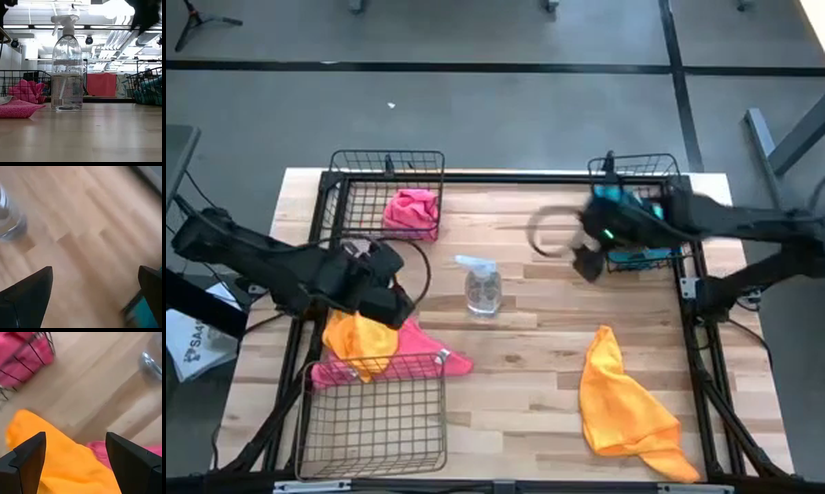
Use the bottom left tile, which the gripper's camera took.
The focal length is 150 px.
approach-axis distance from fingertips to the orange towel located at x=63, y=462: 12.1 cm
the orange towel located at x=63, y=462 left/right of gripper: left
